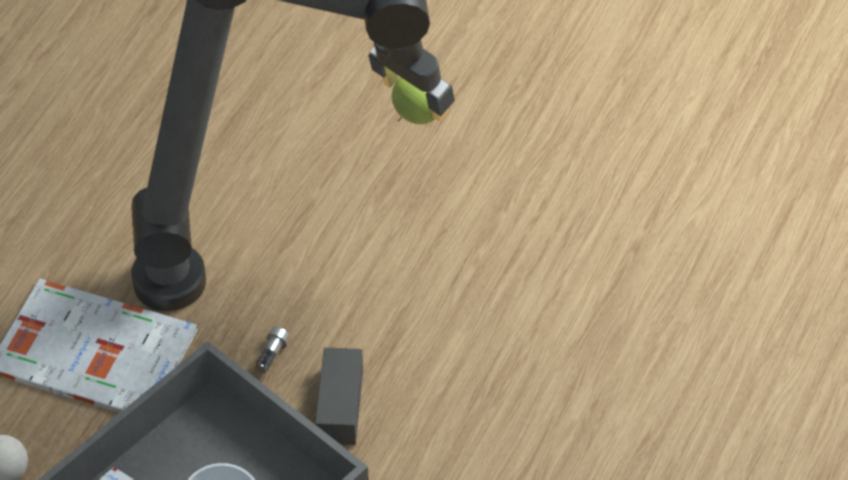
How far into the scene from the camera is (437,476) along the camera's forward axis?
11.079ft

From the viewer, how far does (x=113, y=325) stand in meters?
3.530

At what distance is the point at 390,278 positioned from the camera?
11.771 ft

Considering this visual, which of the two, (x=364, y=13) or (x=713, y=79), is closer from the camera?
(x=364, y=13)

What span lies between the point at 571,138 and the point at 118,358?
0.751 meters

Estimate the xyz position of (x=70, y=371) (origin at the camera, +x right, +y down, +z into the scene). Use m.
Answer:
(-0.482, 0.179, 3.481)

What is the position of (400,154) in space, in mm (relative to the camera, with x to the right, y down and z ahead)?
(-34, -125, 3733)

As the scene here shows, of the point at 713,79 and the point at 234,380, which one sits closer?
the point at 234,380

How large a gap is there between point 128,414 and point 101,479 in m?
0.130

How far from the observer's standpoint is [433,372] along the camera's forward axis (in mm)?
3484

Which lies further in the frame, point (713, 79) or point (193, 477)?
point (713, 79)

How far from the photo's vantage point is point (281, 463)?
3.390 m

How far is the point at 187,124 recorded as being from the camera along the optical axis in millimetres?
3291

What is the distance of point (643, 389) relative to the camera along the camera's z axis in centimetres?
346.0

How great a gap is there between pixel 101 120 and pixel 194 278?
366 mm

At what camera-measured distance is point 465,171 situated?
3.710 meters

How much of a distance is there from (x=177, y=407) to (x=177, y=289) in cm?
18.2

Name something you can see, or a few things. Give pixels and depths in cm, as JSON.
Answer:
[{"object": "box", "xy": [340, 394], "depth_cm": 340.5}]
